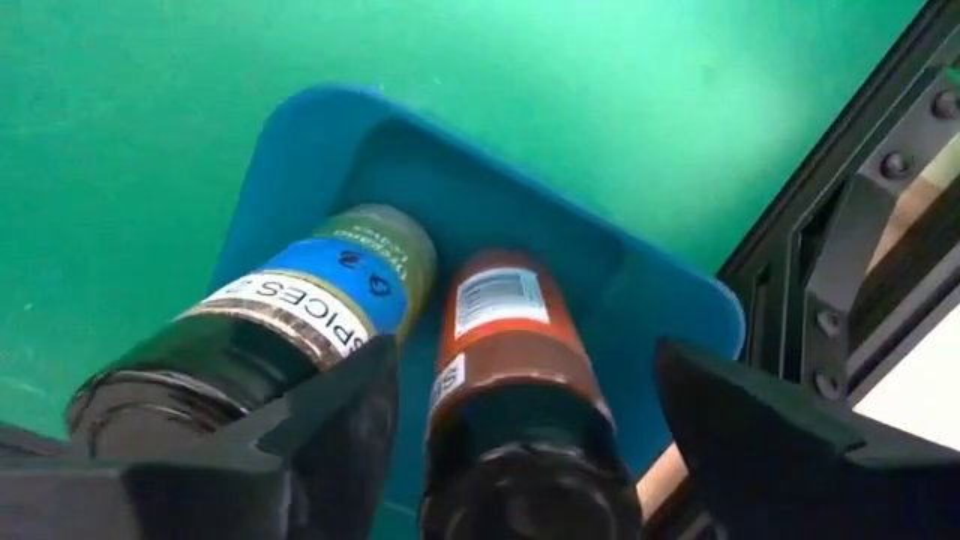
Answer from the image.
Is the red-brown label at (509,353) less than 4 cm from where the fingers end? yes
